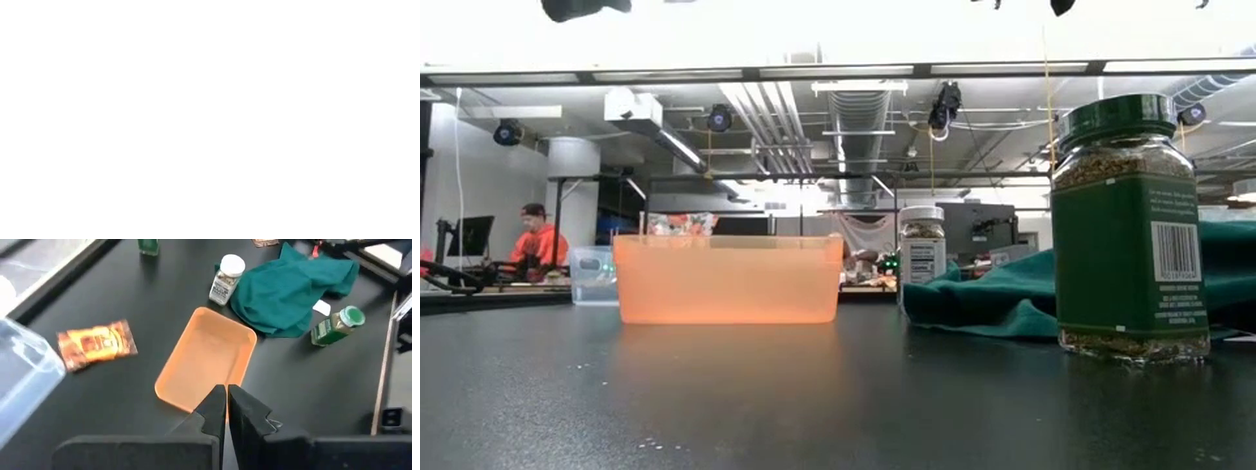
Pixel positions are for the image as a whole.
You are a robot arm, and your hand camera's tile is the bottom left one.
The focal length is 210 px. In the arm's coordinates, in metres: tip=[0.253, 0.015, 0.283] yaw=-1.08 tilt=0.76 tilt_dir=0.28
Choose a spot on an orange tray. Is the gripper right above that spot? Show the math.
Orange tray: pixel (206, 358)
Where the gripper would land: (181, 427)
Gap right in the picture ≈ 0.040 m
Gap up in the picture ≈ 0.130 m
Picture right, in the arm's axes = (cos(yaw), sin(yaw)) = (cos(-1.08), sin(-1.08)) = (0.471, -0.882)
Picture up, in the arm's axes = (-sin(yaw), cos(yaw)) = (0.882, 0.471)
Move = gap right * picture right + gap up * picture up = 0.040 * (0.471, -0.882) + 0.130 * (0.882, 0.471) = (0.134, 0.026) m
New position = tip + move = (0.253, 0.015) + (0.134, 0.026) = (0.387, 0.041) m
Distance to move = sqrt(0.134^2 + 0.026^2) = 0.136 m
Lined up (within 0.02 m)? 0.136 >= 0.02, so no
